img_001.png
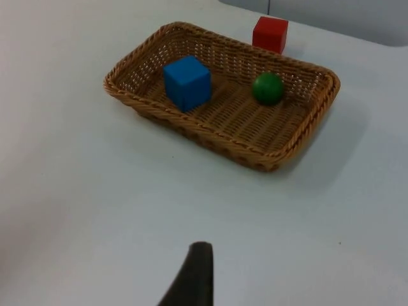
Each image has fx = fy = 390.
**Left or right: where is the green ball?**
Right

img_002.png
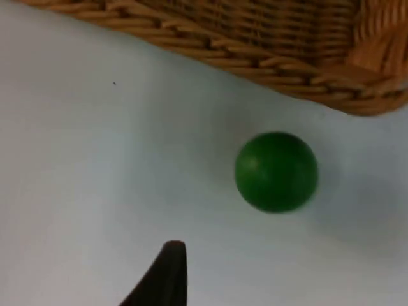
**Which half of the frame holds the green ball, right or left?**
Right

